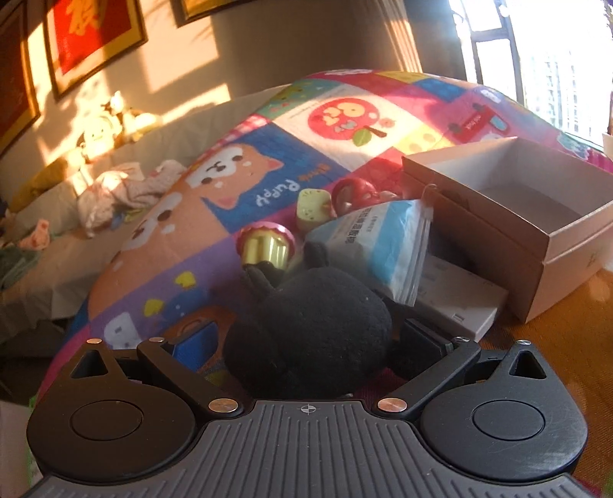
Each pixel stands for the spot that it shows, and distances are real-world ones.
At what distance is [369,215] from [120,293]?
265mm

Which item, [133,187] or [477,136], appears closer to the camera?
[477,136]

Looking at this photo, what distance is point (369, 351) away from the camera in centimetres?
11.3

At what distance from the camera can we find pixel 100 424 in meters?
0.044

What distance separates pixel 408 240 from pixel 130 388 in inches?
6.92

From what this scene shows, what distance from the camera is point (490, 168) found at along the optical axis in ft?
0.979

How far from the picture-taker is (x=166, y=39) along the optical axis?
1.007 meters

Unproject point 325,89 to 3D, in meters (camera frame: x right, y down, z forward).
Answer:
(0.037, -0.337, 0.524)

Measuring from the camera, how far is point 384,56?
880 mm

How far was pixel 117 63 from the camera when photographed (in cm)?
101.4

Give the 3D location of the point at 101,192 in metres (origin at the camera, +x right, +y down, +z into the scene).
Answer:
(-0.784, -0.229, 0.867)

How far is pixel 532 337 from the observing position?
5.47 inches

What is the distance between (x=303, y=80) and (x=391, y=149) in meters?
0.331

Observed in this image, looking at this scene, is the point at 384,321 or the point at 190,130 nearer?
the point at 384,321

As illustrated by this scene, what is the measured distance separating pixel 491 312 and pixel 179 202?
367 millimetres

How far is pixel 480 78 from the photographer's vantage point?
235.2cm

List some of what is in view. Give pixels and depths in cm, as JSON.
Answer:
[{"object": "red toy", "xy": [356, 194], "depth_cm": 27.9}, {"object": "pale yellow toy", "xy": [312, 209], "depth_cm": 30.9}, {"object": "flat white box", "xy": [460, 303], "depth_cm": 16.4}, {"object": "bagged blue packet", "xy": [379, 245], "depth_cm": 18.0}, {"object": "black plush toy", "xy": [310, 330], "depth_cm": 11.5}]

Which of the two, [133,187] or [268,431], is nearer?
[268,431]
